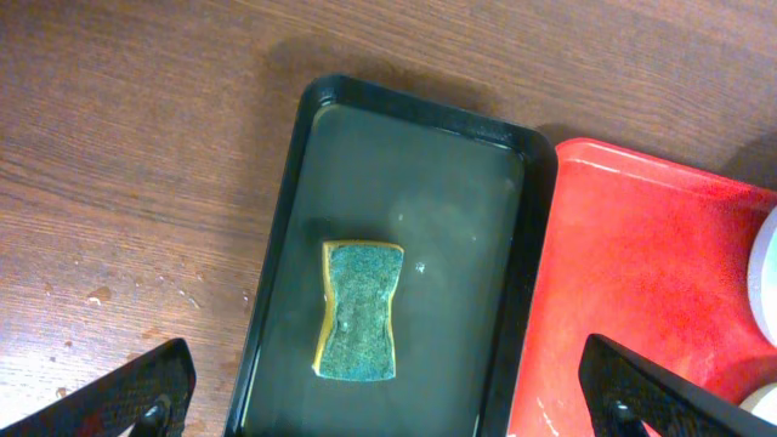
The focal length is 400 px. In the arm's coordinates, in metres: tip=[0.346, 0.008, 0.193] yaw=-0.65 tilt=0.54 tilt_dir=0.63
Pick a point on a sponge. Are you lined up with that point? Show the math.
Sponge: at (362, 262)
Spot straight below the gripper: (342, 284)
Gap right in the image ~ 0.014 m
Gap up in the image ~ 0.015 m
Image right, in the arm's axes = (cos(yaw), sin(yaw)) = (cos(-0.65), sin(-0.65)) = (0.796, -0.605)
Image up, in the arm's axes = (-sin(yaw), cos(yaw)) = (0.605, 0.796)
Move = gap right * image right + gap up * image up = 0.014 * (0.796, -0.605) + 0.015 * (0.605, 0.796) = (0.020, 0.003) m
New position = tip + move = (0.346, 0.008) + (0.020, 0.003) = (0.366, 0.011) m
Length of the move = sqrt(0.020**2 + 0.003**2) = 0.02022 m
Lined up (within 0.02 m)? 0.02022 >= 0.02, so no
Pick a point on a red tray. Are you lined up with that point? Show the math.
Red tray: at (653, 223)
Spot straight below the gripper: (342, 284)
Gap right in the image ~ 0.275 m
Gap up in the image ~ 0.048 m
Image right, in the arm's axes = (cos(yaw), sin(yaw)) = (cos(-0.65), sin(-0.65)) = (0.796, -0.605)
Image up, in the arm's axes = (-sin(yaw), cos(yaw)) = (0.605, 0.796)
Move = gap right * image right + gap up * image up = 0.275 * (0.796, -0.605) + 0.048 * (0.605, 0.796) = (0.248, -0.128) m
New position = tip + move = (0.346, 0.008) + (0.248, -0.128) = (0.594, -0.120) m
Length of the move = sqrt(0.248**2 + (-0.128)**2) = 0.279 m
Lined up (within 0.02 m)? 0.279 >= 0.02, so no
